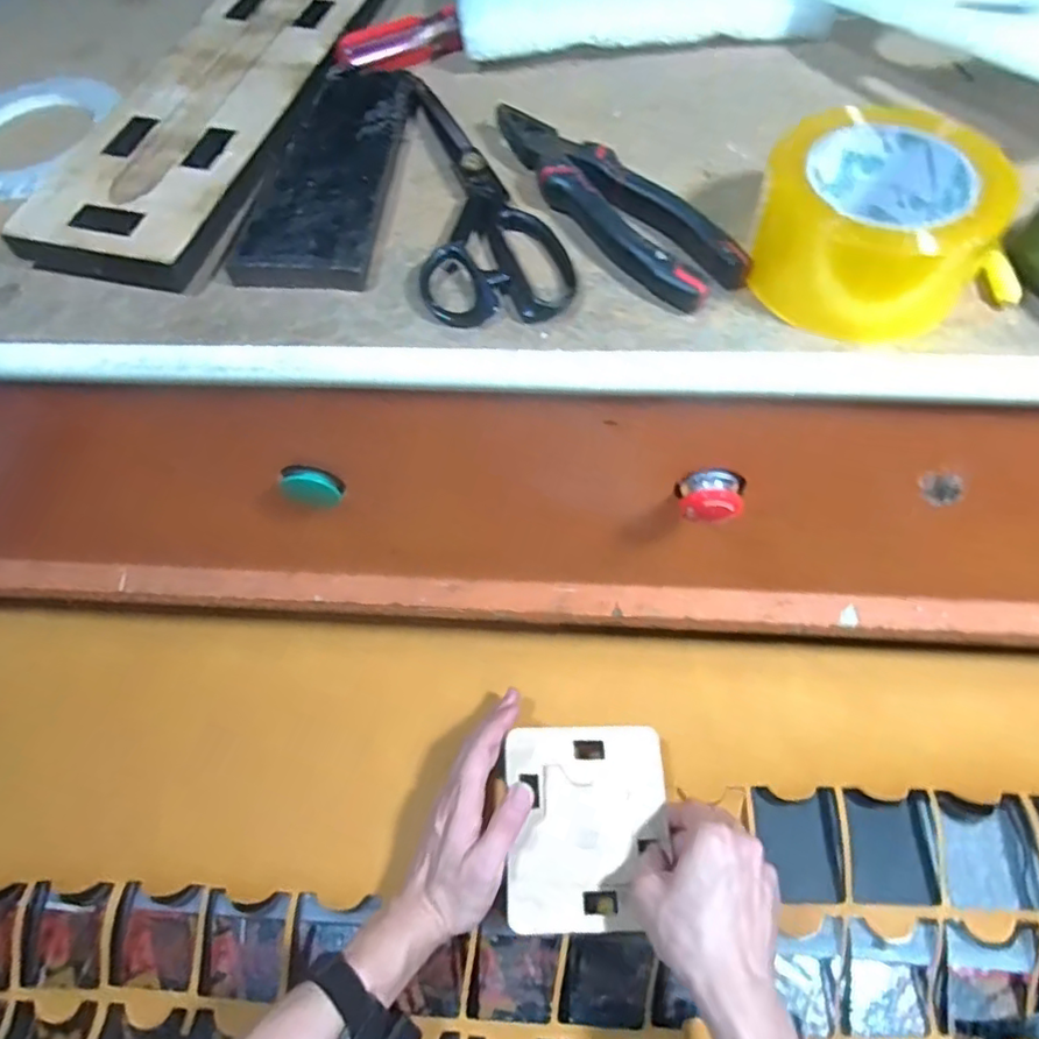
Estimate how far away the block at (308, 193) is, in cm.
42.9
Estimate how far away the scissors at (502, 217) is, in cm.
41.6
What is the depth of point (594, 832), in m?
0.528
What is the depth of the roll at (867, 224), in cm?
35.3
